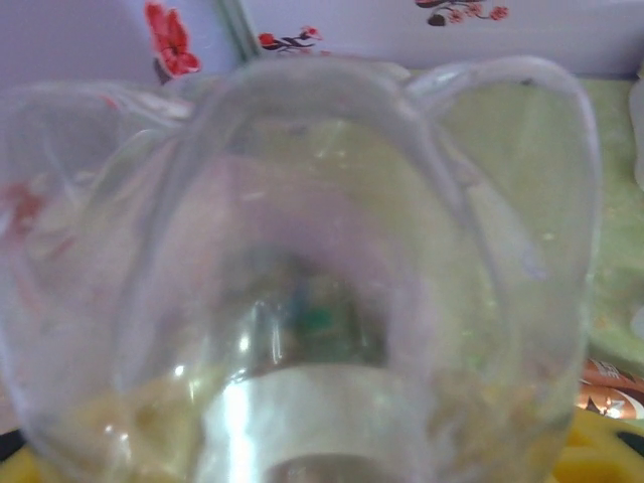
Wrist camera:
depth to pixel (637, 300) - 435 millimetres
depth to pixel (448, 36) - 533 millimetres
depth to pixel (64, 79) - 328 millimetres
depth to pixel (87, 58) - 348 millimetres
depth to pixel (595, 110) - 513 millimetres
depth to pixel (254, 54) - 617 millimetres
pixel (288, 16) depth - 551 millimetres
